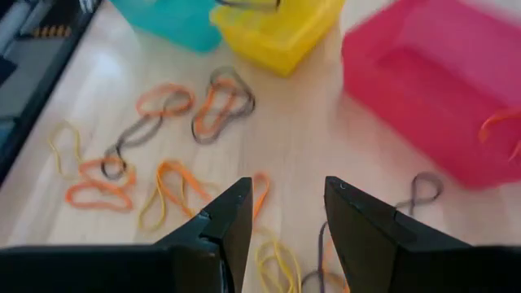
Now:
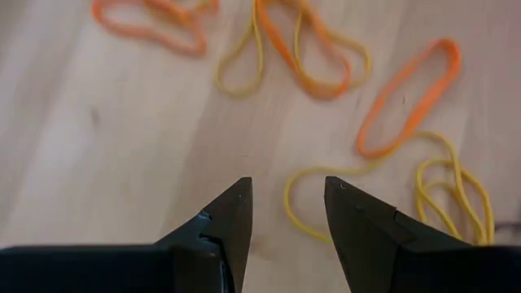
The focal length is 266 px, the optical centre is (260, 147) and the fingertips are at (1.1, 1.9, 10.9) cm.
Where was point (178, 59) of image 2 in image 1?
[117, 214]
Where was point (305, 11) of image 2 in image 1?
[183, 175]
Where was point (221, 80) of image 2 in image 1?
[142, 223]
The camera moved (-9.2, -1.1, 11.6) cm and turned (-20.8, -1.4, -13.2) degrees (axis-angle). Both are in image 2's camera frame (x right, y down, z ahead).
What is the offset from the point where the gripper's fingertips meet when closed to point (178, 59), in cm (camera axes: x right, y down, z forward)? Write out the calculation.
Same point in image 1: (117, 214)
Lens distortion: small
Without the rotation = (117, 214) rotated by (20.8, 1.4, 13.2) degrees = (125, 83)
Parallax in x = 125 - 178 = -53 px
Pixels from centre = 125 - 260 = -135 px
Depth = (focal length · move right - pixels from centre · move ahead) / parallax = (266 · (-9.2) - (-135) · 11.6) / (-53) = (-2447.2 - (-1566)) / (-53) = -881.2 / (-53) = 16.6 cm
Right of the camera = (x - centre x) · depth / focal length = (178 - 260) · 16.6 / 266 = -5.1 cm
Down from the camera = (y - centre y) · depth / focal length = (59 - 147) · 16.6 / 266 = -5.5 cm
From the fingertips = (right, down, depth) - fingertips = (-5.1, -5.5, 16.6) - (1.1, 1.9, 10.9) = (-6.2, -7.4, 5.7) cm
Would closing now pinch that exact spot? no
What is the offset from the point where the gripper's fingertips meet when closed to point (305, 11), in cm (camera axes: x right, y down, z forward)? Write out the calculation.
Same point in image 1: (183, 175)
Lens distortion: small
Without the rotation = (183, 175) rotated by (20.8, 1.4, 13.2) degrees = (194, 59)
Parallax in x = 194 - 305 = -111 px
Pixels from centre = 194 - 260 = -66 px
Depth = (focal length · move right - pixels from centre · move ahead) / parallax = (266 · (-9.2) - (-66) · 11.6) / (-111) = (-2447.2 - (-765.6)) / (-111) = -1681.6 / (-111) = 15.1 cm
Right of the camera = (x - centre x) · depth / focal length = (305 - 260) · 15.1 / 266 = 2.6 cm
Down from the camera = (y - centre y) · depth / focal length = (11 - 147) · 15.1 / 266 = -7.7 cm
From the fingertips = (right, down, depth) - fingertips = (2.6, -7.7, 15.1) - (1.1, 1.9, 10.9) = (1.5, -9.6, 4.2) cm
Would closing now pinch that exact spot? no
